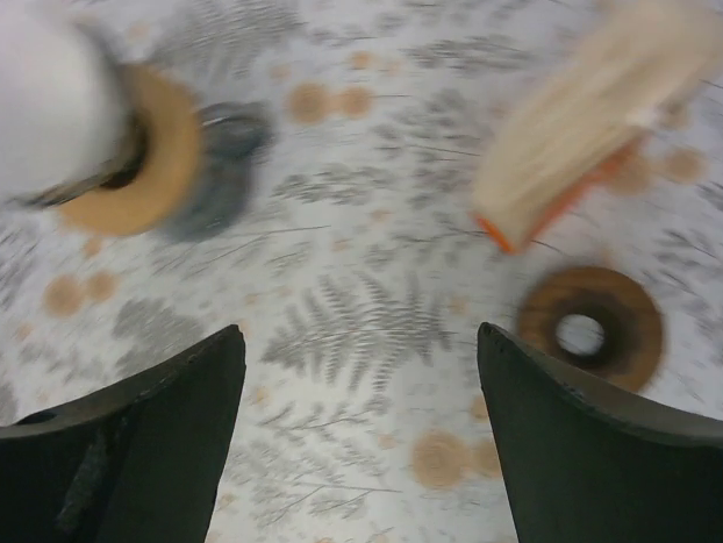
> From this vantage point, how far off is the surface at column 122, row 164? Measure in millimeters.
The surface at column 122, row 164 sits about 257mm away.
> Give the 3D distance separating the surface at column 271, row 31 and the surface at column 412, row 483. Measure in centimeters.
~40.4cm
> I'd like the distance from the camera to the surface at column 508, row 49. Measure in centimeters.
37.2cm from the camera.
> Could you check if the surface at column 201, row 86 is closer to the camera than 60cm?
yes
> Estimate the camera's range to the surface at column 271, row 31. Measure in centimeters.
41.1cm.
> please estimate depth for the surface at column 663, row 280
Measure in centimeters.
I'd say 33.5cm.
